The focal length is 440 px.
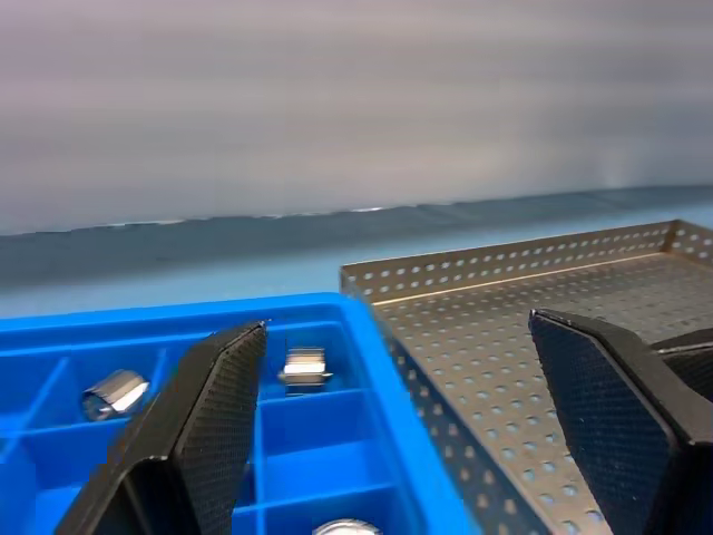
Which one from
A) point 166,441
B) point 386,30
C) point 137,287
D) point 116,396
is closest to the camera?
point 166,441

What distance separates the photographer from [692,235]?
467 millimetres

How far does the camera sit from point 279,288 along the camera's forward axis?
393 mm

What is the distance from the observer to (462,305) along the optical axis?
0.362m

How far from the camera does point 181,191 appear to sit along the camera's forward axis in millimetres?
511

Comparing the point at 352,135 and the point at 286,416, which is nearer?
the point at 286,416

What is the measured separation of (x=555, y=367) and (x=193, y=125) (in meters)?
0.481

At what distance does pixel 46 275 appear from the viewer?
1.284 ft

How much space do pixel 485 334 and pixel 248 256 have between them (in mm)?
242

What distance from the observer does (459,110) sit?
0.562 m

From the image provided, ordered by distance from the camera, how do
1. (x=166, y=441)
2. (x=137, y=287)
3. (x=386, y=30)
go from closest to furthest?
(x=166, y=441) < (x=137, y=287) < (x=386, y=30)

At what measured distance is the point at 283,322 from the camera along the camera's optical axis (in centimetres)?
25.9

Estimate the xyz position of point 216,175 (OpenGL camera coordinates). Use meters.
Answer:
(-0.164, 0.110, -0.514)

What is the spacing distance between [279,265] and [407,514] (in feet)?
0.973

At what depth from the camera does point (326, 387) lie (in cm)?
25.2

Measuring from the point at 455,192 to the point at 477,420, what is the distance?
1.377 ft

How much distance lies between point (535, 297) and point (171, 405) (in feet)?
1.185

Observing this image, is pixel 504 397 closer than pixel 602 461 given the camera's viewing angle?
No

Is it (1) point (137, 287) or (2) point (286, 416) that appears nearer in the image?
(2) point (286, 416)

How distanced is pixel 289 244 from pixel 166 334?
237 mm

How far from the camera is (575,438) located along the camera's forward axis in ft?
0.285

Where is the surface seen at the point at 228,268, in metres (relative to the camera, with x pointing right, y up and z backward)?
(-0.122, 0.001, -0.419)

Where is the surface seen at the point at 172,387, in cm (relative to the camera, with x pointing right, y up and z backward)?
(-3.1, -2.0, -7.3)
